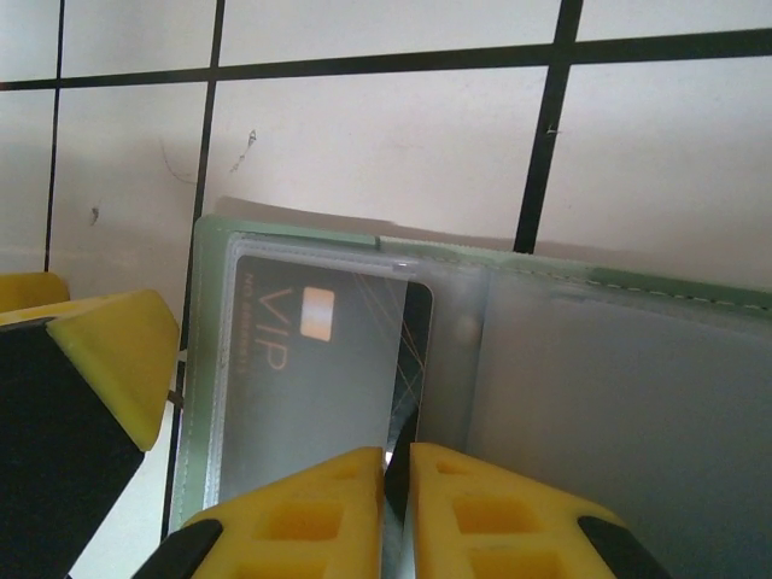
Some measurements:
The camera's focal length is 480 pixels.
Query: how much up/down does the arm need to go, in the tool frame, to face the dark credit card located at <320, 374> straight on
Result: up 0.5 centimetres
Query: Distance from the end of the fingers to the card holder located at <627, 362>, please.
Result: 4.7 centimetres
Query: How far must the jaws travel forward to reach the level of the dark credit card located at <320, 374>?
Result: 2.4 centimetres
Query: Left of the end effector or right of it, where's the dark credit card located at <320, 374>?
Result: left
